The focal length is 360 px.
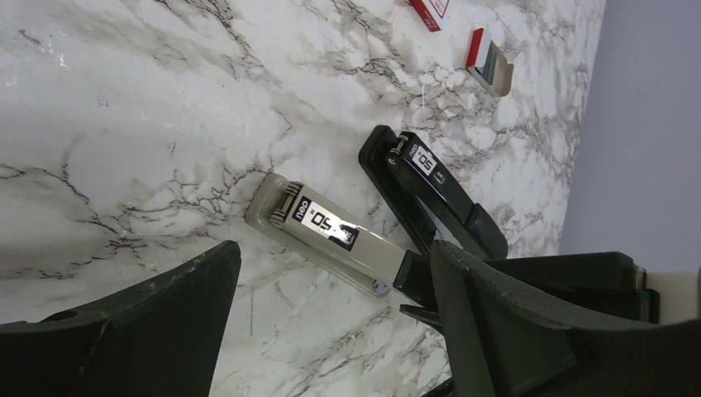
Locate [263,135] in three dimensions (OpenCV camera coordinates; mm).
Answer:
(-50, -37, 199)

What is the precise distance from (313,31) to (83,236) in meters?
0.159

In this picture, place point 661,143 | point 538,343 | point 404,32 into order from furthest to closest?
point 661,143 → point 404,32 → point 538,343

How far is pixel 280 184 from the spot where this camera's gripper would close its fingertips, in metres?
0.070

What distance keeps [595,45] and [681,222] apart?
36.4 centimetres

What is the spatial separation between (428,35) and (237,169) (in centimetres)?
20.0

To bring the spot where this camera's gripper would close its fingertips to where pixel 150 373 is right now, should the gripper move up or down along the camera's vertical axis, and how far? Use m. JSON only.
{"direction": "down", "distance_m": 0.020}

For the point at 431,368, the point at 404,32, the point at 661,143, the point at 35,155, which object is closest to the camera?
the point at 35,155

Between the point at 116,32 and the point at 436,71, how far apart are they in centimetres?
24.0

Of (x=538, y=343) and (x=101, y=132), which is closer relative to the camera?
(x=538, y=343)

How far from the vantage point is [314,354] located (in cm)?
25.7

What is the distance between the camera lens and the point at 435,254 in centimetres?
14.4

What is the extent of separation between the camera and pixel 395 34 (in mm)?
264

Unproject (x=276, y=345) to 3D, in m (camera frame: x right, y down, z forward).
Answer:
(-0.050, 0.092, 0.230)

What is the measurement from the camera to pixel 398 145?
24.7cm

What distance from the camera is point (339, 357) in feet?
0.910

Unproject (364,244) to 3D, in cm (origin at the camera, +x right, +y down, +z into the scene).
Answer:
(0.6, 2.4, 20.4)

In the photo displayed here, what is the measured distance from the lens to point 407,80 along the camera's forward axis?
28.2 cm

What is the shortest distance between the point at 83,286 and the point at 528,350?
0.550 feet

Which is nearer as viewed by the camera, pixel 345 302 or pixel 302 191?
pixel 302 191

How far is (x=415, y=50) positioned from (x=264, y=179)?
168 mm

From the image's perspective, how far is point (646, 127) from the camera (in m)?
0.670

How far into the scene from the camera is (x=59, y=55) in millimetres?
132

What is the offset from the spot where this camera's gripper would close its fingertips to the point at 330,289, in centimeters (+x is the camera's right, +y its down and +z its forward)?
(-1.0, 4.3, 10.9)

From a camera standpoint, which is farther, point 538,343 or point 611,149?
point 611,149

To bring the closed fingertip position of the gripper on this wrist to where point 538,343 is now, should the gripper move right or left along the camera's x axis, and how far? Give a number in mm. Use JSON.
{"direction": "right", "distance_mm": 42}

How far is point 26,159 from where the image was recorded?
0.426ft
